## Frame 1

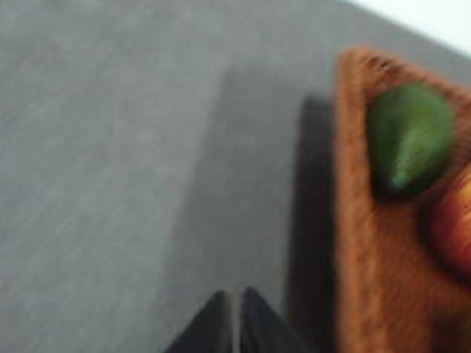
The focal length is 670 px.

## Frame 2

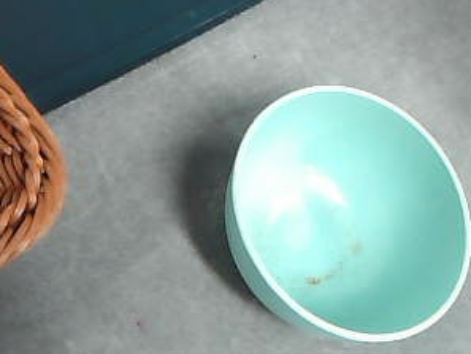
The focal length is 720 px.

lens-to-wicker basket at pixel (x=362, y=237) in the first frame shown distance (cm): 27.3
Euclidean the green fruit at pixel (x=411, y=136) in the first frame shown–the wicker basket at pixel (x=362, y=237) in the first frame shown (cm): 12.3
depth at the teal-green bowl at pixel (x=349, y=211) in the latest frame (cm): 37.4
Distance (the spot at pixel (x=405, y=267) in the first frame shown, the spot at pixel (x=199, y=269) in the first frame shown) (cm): 11.8
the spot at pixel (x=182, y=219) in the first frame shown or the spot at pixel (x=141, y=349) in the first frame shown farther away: spot at pixel (x=182, y=219) in the first frame shown
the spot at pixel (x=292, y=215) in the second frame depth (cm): 36.8
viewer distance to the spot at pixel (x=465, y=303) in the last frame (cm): 38.5
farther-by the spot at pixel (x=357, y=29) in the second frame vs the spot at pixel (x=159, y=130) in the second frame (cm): 7.4
